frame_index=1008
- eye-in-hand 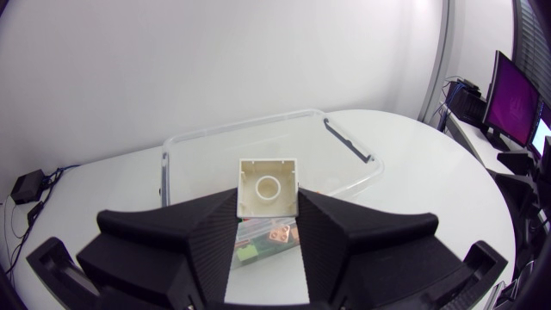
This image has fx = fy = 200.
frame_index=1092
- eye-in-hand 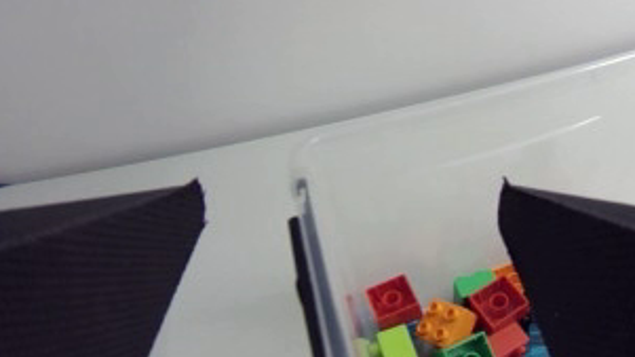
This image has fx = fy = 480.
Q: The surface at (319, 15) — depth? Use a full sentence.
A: The distance from the camera to the surface at (319, 15) is 51.2 centimetres.
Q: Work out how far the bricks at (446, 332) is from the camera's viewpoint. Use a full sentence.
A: From the viewpoint of this photo, the bricks at (446, 332) is 30.8 centimetres away.
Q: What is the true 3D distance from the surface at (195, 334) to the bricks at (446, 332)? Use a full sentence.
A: Taking depth into account, the surface at (195, 334) and the bricks at (446, 332) are 20.9 centimetres apart.
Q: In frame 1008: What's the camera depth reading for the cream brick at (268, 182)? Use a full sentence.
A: The camera sees the cream brick at (268, 182) at a depth of 10.6 centimetres.
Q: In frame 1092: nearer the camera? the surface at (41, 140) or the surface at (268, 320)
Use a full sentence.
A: Measured from the camera, the closer of the surface at (41, 140) and the surface at (268, 320) is the surface at (268, 320).
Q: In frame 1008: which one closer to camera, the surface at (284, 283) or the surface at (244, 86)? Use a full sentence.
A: Between the surface at (284, 283) and the surface at (244, 86), the one that comes first in depth is the surface at (284, 283).
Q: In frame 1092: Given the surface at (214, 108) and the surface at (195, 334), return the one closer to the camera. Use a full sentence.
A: Of the surface at (214, 108) and the surface at (195, 334), nearest the camera position is the surface at (195, 334).
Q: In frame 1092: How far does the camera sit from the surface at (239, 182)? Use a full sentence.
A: The estimated depth of the surface at (239, 182) from the camera is 53.6 centimetres.
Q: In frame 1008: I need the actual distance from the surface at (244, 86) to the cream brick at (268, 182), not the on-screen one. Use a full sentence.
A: As the crow flies, the surface at (244, 86) to the cream brick at (268, 182) is 50.6 centimetres.
